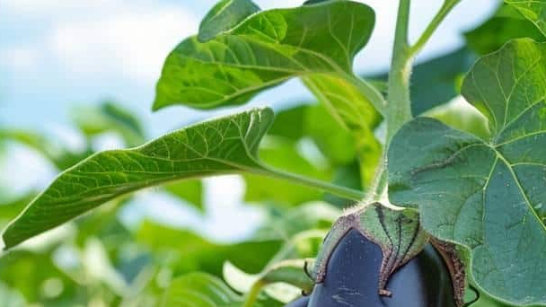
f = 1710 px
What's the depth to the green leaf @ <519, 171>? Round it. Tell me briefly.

About 79 centimetres from the camera.

